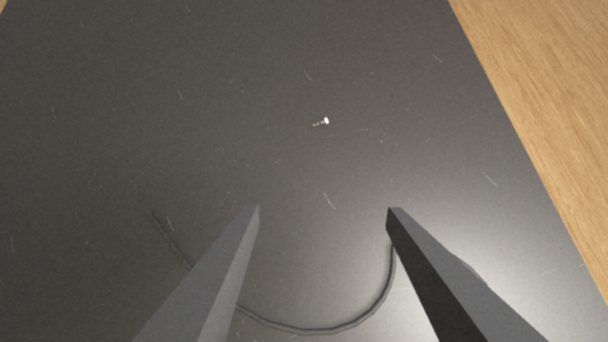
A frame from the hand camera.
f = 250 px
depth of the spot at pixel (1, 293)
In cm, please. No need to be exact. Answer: 24 centimetres.
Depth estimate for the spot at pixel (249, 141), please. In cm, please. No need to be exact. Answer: 29 centimetres.
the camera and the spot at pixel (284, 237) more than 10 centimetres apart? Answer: Yes.
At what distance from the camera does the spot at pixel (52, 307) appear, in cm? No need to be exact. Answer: 24 centimetres.
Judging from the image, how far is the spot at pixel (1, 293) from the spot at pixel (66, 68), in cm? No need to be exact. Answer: 29 centimetres.
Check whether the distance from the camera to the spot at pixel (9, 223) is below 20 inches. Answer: Yes.
